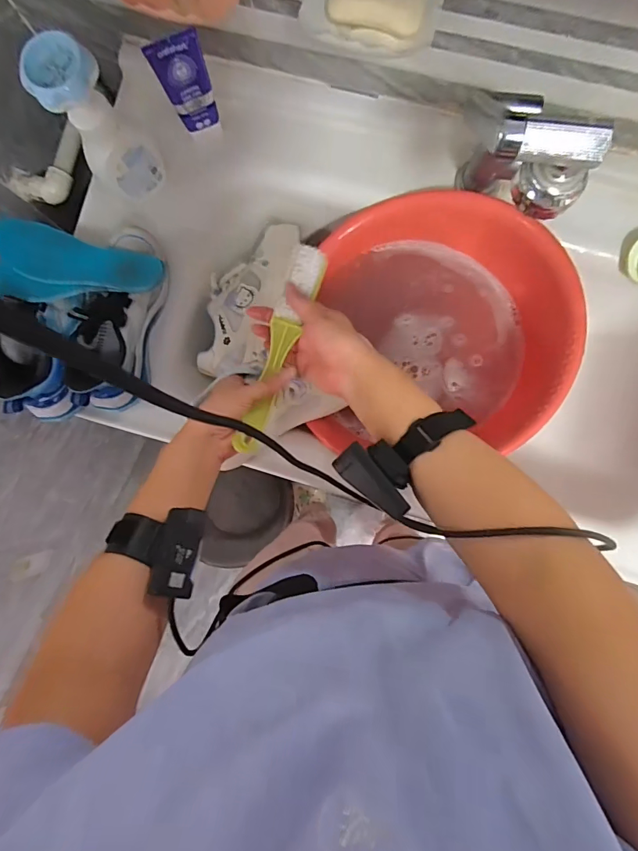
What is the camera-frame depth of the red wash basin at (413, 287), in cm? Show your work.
Edges: (348, 216), (564, 400)
Physical size parallel to the image plane ≈ 36.5 cm
Size in pixels = sqrt((564 - 348)^2 + (400 - 216)^2) = 284 px
Focal length ≈ 430 px
Depth = focal length * physical size / size in pixels = 430 * 36.5 / 284 = 55.3 cm
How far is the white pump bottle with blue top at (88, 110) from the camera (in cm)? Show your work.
Edges: (31, 37), (154, 190)
Physical size parallel to the image plane ≈ 22.9 cm
Size in pixels = sqrt((154 - 31)^2 + (190 - 37)^2) = 196 px
Depth = focal length * physical size / size in pixels = 430 * 22.9 / 196 = 50.2 cm
